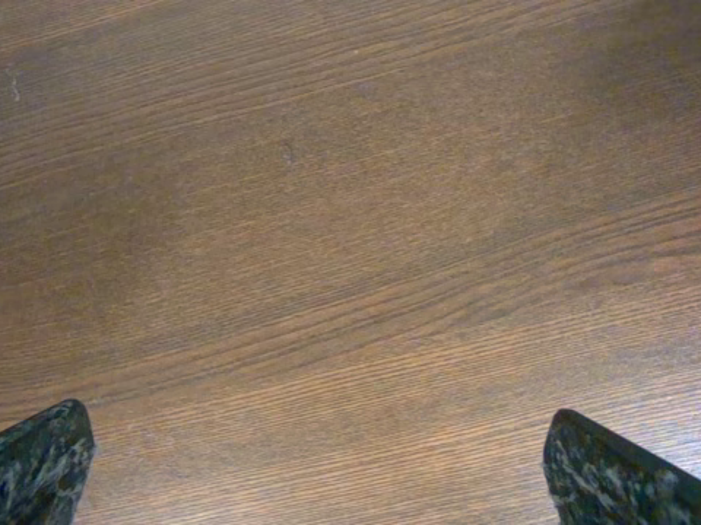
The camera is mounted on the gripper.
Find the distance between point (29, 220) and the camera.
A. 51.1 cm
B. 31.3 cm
B
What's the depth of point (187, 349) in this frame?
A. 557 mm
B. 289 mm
B
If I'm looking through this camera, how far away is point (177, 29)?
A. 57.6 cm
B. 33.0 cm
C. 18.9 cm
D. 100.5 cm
B
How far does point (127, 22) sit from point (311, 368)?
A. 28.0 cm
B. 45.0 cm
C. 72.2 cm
A
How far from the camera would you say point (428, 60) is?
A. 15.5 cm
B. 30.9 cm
B
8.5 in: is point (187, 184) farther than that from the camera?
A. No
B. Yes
B
